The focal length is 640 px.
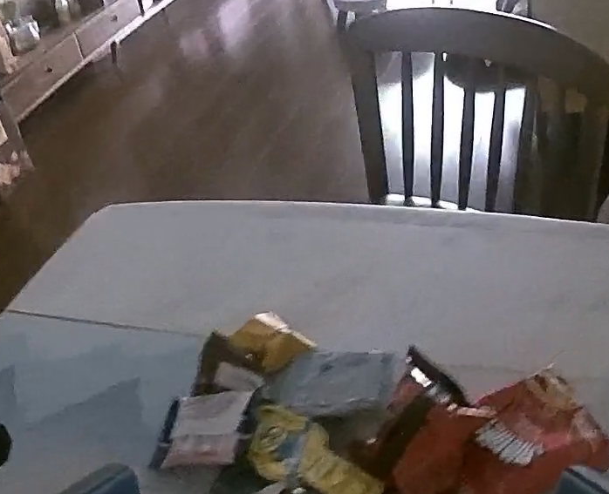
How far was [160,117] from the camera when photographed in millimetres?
2640

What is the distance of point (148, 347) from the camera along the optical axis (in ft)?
1.76

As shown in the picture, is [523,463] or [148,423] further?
[148,423]

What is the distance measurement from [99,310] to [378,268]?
0.26 m

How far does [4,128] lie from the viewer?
2252 millimetres

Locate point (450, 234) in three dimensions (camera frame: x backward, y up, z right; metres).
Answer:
(-0.581, 0.012, 0.132)

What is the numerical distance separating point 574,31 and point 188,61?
195.9 centimetres

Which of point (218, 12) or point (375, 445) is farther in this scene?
point (218, 12)

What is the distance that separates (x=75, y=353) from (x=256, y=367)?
0.18 metres

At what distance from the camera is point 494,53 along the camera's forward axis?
0.93 m

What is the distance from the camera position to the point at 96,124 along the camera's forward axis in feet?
8.83

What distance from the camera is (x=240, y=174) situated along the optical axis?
2164mm

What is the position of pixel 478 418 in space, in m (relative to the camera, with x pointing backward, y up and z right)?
(-0.356, -0.098, 0.100)

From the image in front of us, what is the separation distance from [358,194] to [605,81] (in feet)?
3.84

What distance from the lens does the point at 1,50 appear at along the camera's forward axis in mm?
2353

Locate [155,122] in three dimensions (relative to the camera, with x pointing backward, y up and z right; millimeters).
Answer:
(-2608, 519, -612)

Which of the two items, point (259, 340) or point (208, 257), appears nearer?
point (259, 340)

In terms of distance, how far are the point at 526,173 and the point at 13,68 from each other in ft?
6.65

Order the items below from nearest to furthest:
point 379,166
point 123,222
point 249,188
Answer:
point 123,222, point 379,166, point 249,188

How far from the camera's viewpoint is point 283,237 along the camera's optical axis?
0.62m

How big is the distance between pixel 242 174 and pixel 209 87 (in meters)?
0.81

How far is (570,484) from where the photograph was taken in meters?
0.11

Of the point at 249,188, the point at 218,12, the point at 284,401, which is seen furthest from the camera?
the point at 218,12
